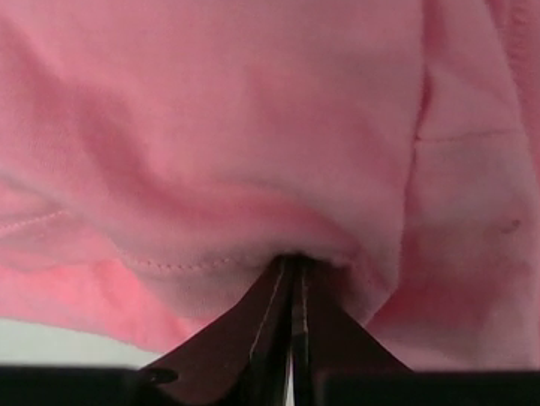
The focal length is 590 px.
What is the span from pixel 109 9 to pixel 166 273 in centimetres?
6.3

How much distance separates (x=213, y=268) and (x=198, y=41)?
0.05m

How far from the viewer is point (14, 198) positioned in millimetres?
162

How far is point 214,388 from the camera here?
0.07 metres

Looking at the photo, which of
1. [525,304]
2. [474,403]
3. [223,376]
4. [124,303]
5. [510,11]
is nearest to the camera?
[474,403]

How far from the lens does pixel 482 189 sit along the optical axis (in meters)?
0.12

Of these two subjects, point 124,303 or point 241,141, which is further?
point 124,303

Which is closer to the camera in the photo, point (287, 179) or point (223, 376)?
point (223, 376)

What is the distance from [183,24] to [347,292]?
6.9 centimetres

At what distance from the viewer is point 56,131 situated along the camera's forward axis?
0.14 m

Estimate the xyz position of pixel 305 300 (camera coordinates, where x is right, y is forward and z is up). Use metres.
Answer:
(0.007, 0.115, -0.019)

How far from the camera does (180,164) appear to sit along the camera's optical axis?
0.452ft

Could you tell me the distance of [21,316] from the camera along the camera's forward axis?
20.4 cm

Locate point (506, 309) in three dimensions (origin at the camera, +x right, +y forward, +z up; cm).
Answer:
(5.3, 12.7, -2.4)

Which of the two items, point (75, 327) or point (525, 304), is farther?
point (75, 327)

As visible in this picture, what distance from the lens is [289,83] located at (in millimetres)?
120

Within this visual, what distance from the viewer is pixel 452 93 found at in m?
0.11

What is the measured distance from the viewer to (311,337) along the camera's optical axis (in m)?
0.09

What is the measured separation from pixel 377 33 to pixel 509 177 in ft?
0.13

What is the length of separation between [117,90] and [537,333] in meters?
0.11

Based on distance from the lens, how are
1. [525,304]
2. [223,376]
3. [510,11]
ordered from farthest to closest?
[525,304], [510,11], [223,376]

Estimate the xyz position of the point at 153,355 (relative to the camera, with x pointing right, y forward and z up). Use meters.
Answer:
(-0.039, 0.200, -0.051)
